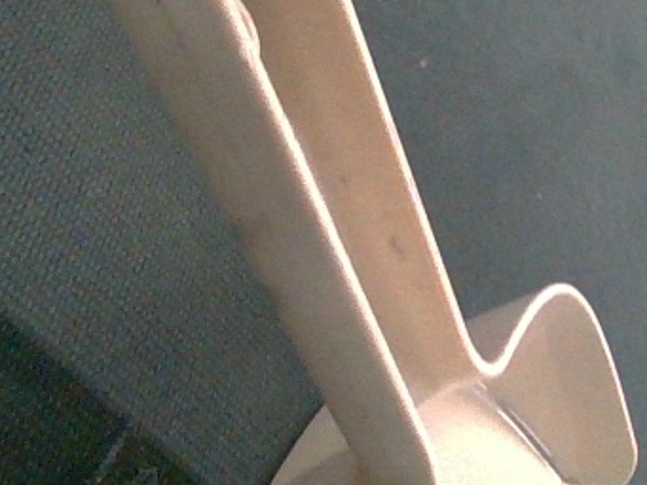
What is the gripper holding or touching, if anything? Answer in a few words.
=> Nothing that can be clearly seen
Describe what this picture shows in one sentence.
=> A close-up of a pale, cream-coloured scoop-like object with a long channelled handle, set against a dark grey-green textured surface.
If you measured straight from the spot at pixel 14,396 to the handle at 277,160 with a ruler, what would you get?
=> It's about 8.1 centimeters.
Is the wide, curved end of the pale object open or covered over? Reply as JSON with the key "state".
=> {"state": "open"}
